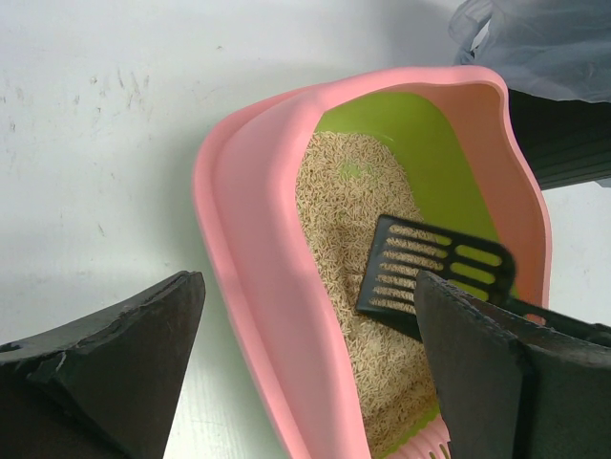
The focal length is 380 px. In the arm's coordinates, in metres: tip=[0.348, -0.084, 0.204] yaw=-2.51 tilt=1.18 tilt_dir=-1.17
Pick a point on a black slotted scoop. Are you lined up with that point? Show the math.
Black slotted scoop: at (406, 246)
Spot straight below the gripper: (230, 295)
Offset right in the image ≈ 0.155 m
Offset up in the image ≈ 0.049 m
Image right, in the arm's axes = (cos(yaw), sin(yaw)) = (cos(-2.51), sin(-2.51)) = (-0.807, -0.590)
Image up, in the arm's axes = (-sin(yaw), cos(yaw)) = (0.590, -0.807)
Move = offset right * image right + offset up * image up = 0.155 * (-0.807, -0.590) + 0.049 * (0.590, -0.807) = (-0.096, -0.131) m
New position = tip + move = (0.348, -0.084) + (-0.096, -0.131) = (0.252, -0.215) m
Distance to move = sqrt((-0.096)^2 + (-0.131)^2) = 0.162 m
Lined up (within 0.02 m)? 0.162 >= 0.02, so no
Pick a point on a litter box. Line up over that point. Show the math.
Litter box: at (440, 119)
Spot straight below the gripper: (230, 295)
Offset right in the image ≈ 0.192 m
Offset up in the image ≈ 0.174 m
Image right, in the arm's axes = (cos(yaw), sin(yaw)) = (cos(-2.51), sin(-2.51)) = (-0.807, -0.590)
Image up, in the arm's axes = (-sin(yaw), cos(yaw)) = (0.590, -0.807)
Move = offset right * image right + offset up * image up = 0.192 * (-0.807, -0.590) + 0.174 * (0.590, -0.807) = (-0.052, -0.254) m
New position = tip + move = (0.348, -0.084) + (-0.052, -0.254) = (0.296, -0.338) m
Distance to move = sqrt((-0.052)^2 + (-0.254)^2) = 0.259 m
Lined up already (within 0.02 m)? 0.259 >= 0.02, so no
